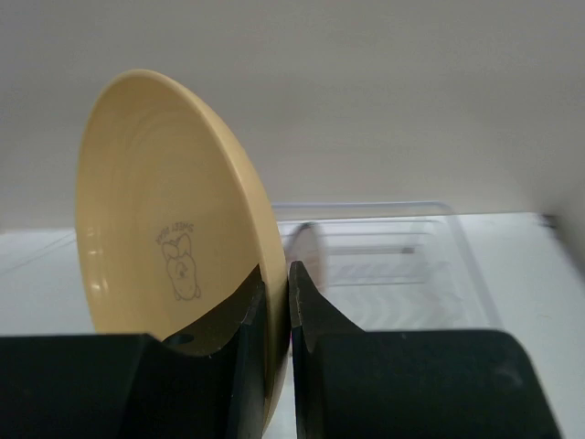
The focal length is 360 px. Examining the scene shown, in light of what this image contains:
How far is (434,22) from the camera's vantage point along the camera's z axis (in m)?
0.424

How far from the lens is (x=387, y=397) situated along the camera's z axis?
3.0 centimetres

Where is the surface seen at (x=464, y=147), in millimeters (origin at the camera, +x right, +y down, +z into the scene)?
(275, -120, 579)

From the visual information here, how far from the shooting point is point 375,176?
616mm

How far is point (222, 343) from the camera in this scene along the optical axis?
68 millimetres

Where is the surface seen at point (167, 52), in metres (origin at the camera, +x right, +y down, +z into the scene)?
(-0.153, -0.205, 0.434)

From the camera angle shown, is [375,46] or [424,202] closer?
[375,46]

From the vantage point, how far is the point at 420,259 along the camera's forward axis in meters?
0.633

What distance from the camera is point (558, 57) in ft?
1.531

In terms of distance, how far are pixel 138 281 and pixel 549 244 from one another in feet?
2.345

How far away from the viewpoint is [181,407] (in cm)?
3.8

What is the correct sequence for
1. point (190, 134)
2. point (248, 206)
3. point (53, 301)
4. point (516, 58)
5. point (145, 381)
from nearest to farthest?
point (145, 381) < point (248, 206) < point (190, 134) < point (516, 58) < point (53, 301)

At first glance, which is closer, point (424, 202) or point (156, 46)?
point (156, 46)

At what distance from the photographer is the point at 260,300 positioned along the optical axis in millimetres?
100

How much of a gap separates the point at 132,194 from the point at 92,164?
1.17 inches

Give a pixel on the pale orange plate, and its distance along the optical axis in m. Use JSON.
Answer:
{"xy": [169, 248], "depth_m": 0.213}

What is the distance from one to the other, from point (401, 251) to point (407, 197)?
0.103 m

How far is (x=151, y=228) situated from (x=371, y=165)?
44.6cm
